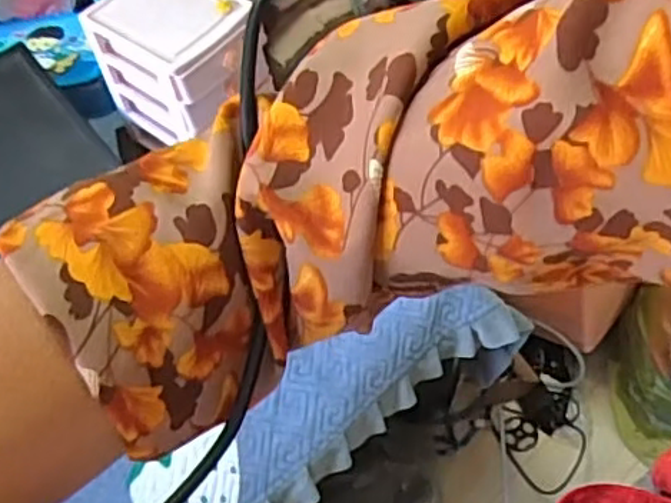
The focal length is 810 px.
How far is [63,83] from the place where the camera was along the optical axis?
1096 millimetres

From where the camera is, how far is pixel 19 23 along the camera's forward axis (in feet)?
3.753

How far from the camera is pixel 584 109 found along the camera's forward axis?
0.620 ft

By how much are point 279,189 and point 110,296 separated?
2.28 inches

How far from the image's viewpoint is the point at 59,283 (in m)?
0.234

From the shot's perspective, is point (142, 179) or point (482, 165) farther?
point (142, 179)

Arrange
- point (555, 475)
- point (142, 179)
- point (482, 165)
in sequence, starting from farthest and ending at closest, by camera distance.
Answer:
point (555, 475)
point (142, 179)
point (482, 165)

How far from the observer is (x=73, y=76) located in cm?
110.0

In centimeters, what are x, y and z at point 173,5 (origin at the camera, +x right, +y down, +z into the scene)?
(-18.8, -28.8, 93.1)

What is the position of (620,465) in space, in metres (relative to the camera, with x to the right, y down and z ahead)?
(0.474, 0.355, 1.342)

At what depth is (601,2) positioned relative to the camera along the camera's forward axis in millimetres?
191

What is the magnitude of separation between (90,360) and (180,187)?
60mm

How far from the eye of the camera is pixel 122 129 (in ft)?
3.691

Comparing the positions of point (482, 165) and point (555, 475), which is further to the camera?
point (555, 475)

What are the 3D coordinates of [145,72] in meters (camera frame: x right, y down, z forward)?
(-0.227, -0.215, 0.960)

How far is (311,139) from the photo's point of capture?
0.241 meters

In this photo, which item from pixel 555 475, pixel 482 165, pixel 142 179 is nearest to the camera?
pixel 482 165

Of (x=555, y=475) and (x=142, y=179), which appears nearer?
(x=142, y=179)

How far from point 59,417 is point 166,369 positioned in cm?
3.3

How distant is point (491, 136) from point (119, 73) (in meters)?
0.877

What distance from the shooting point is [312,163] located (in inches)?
9.44

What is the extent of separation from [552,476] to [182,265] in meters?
1.227

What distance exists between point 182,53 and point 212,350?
69.6cm
